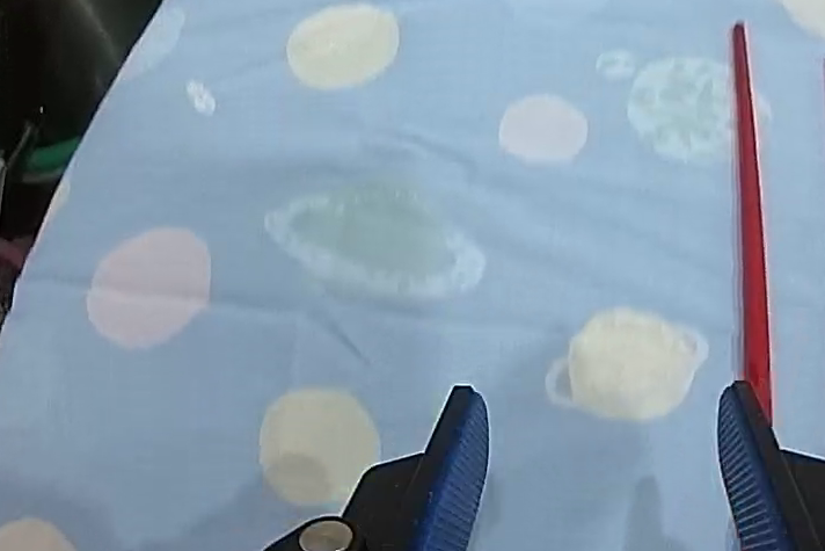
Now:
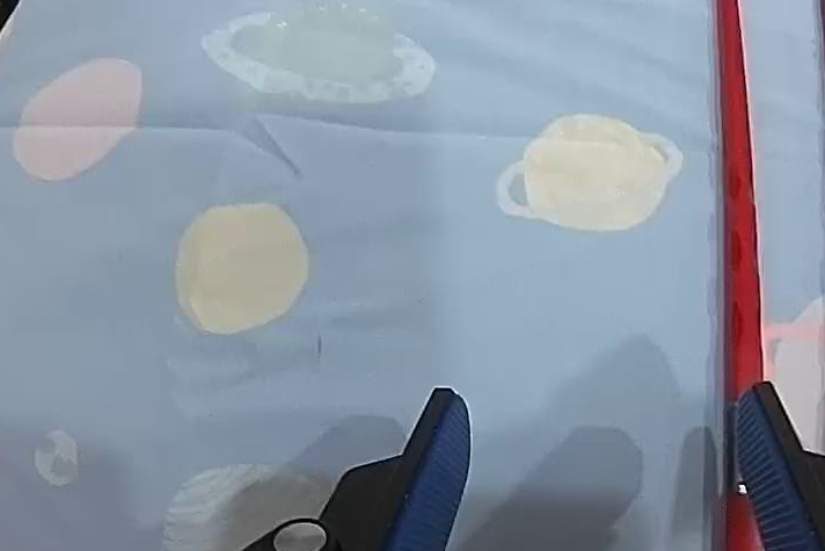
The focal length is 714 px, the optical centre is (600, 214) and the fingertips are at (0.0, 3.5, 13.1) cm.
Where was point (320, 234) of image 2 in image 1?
[388, 420]
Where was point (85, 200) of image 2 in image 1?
[164, 370]
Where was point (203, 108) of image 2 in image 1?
[271, 291]
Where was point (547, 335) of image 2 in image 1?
[587, 511]
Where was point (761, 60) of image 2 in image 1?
[780, 244]
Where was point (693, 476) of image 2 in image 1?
out of view
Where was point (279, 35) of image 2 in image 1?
[338, 220]
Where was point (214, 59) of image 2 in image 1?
[278, 241]
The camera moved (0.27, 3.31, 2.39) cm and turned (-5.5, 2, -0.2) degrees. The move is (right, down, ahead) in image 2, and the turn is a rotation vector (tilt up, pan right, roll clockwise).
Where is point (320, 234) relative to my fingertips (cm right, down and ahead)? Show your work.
In image 1: (388, 420)
Lens distortion: too large to triangulate
Depth ~ 16.0 cm
Right of the camera ~ -6.6 cm
Down from the camera ~ 0.5 cm
Offset = (right, down, depth) - fingertips = (-6.6, 0.5, 16.0) - (0.0, 3.5, 13.1) = (-6.6, -3.0, 2.9) cm
Would the fingertips close on that exact spot? no
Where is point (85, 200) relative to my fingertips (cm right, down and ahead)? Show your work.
In image 1: (164, 370)
Lens distortion: too large to triangulate
Depth ~ 15.8 cm
Right of the camera ~ -14.1 cm
Down from the camera ~ -0.4 cm
Offset = (right, down, depth) - fingertips = (-14.1, -0.4, 15.8) - (0.0, 3.5, 13.1) = (-14.1, -3.9, 2.7) cm
Would the fingertips close on that exact spot? no
